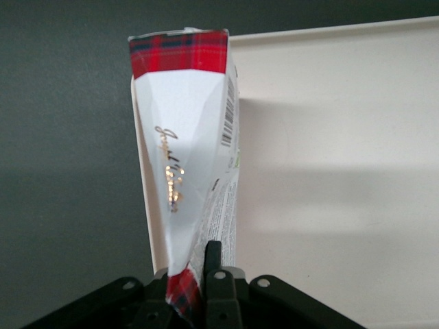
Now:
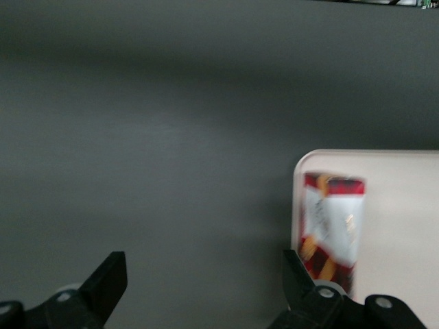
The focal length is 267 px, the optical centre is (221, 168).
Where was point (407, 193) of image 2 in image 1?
[335, 112]
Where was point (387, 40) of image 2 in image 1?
out of view
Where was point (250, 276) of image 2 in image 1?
[90, 281]
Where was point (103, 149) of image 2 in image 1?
out of view
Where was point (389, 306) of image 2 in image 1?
on the gripper
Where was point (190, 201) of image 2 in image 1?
out of view
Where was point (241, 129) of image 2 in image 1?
[30, 24]
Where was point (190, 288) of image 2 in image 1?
out of view
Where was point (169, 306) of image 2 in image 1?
out of view
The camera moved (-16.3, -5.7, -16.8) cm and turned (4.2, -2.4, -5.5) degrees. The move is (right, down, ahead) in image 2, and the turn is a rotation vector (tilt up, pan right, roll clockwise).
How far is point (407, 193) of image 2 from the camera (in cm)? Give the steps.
In image 1: (335, 112)
Lens distortion: small
With the camera's turn undone = (335, 112) rotated by (-4.2, 2.4, 5.5) degrees = (351, 143)
Parallax in x = 351 - 407 = -56 px
Pixels from centre = 351 - 221 = 130 px
Depth = (focal length * move right - pixels from centre * move ahead) / parallax = (267 * (-16.3) - 130 * (-16.8)) / (-56) = (-4352.1 - (-2184)) / (-56) = -2168.1 / (-56) = 38.7 cm
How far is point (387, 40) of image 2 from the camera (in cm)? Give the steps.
In image 1: out of view, so can't triangulate
Depth: about 37.4 cm
